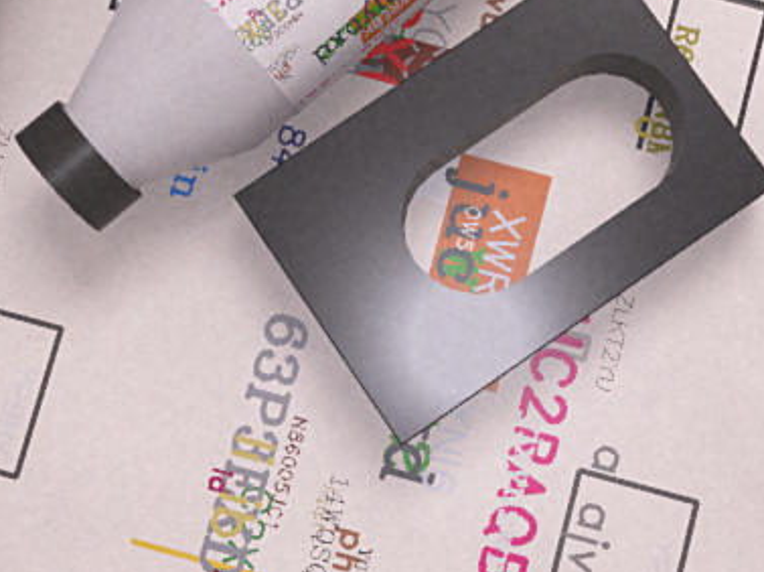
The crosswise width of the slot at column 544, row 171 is 3.6cm.
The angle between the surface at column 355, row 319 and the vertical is 90 deg.
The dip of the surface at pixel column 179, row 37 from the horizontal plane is 3 deg.
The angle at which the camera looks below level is 85 deg.
